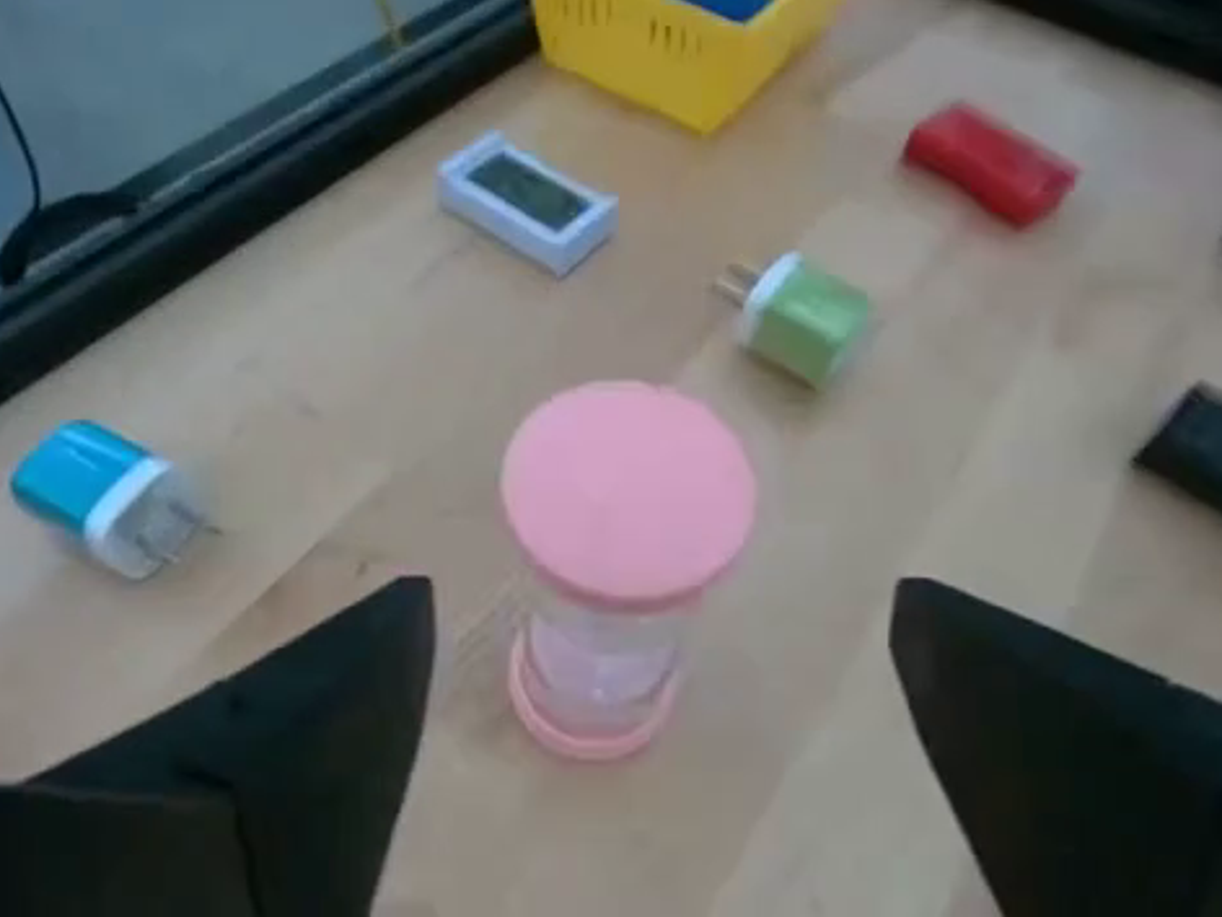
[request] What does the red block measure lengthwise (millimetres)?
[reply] Around 63 mm
